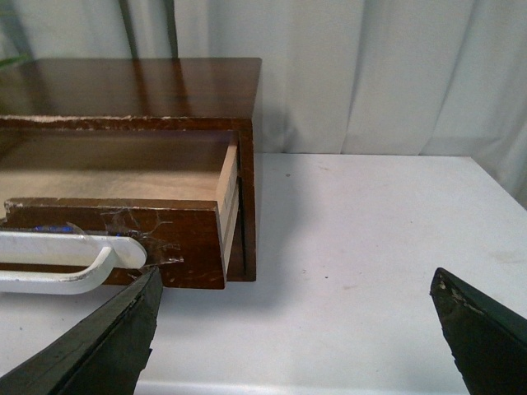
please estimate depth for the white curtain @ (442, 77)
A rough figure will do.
55 cm

